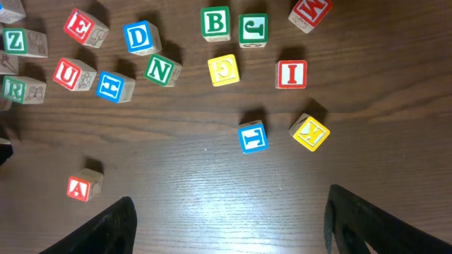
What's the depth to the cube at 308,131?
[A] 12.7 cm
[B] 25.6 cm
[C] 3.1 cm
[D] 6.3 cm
[B] 25.6 cm
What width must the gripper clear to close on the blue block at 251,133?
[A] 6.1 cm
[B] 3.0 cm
[B] 3.0 cm
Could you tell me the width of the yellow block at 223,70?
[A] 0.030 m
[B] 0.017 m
[A] 0.030 m
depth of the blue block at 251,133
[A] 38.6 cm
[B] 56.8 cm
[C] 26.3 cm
[C] 26.3 cm
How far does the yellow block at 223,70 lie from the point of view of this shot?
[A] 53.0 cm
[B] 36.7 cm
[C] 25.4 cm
[C] 25.4 cm
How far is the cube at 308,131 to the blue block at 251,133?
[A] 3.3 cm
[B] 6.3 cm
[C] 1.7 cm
[B] 6.3 cm
